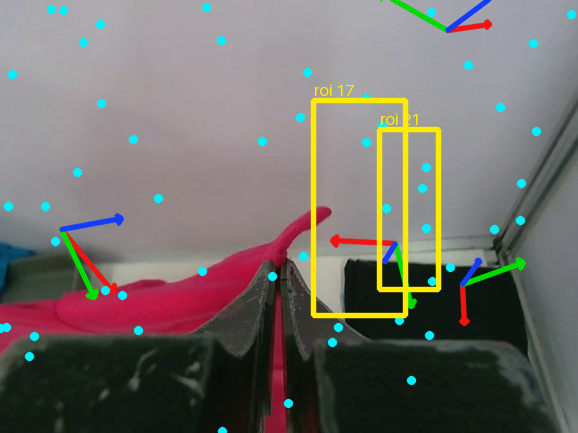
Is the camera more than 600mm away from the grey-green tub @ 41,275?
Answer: yes
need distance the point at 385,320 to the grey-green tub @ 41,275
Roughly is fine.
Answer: It's about 761mm.
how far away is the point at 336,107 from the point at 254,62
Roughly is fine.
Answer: It's about 109mm.
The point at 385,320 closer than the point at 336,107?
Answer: no
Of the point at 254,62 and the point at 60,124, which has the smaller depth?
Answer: Should be the point at 254,62.
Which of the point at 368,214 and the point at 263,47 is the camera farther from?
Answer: The point at 368,214 is farther.
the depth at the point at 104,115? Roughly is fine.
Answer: It's 451mm away.
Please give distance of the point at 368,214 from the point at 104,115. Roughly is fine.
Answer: About 421mm, straight-line.
